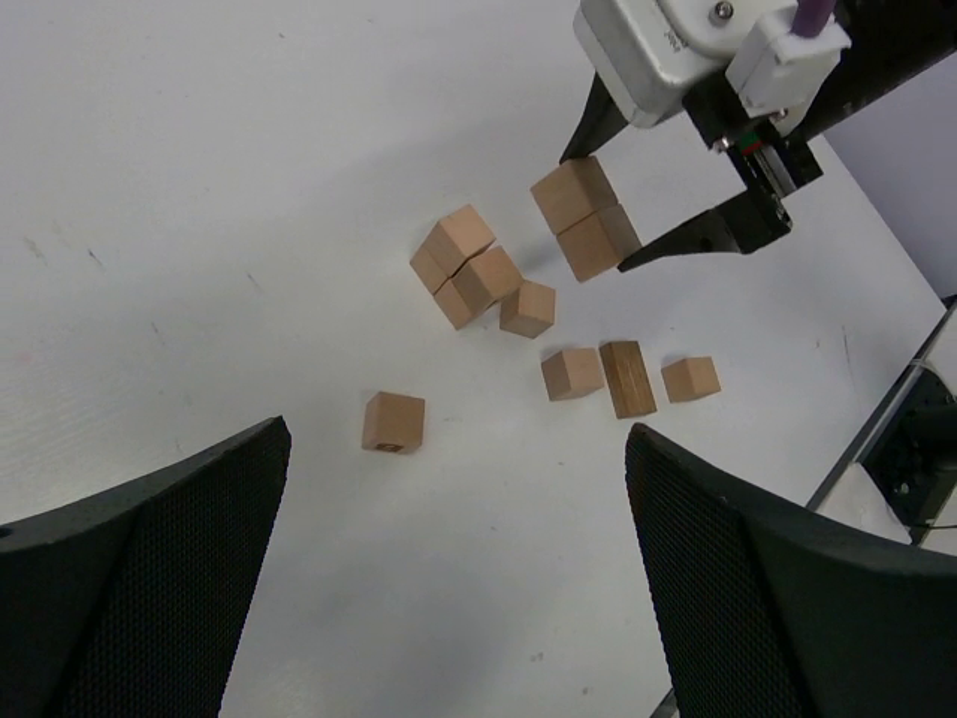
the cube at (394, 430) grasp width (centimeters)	3.5
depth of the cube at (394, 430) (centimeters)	34.8
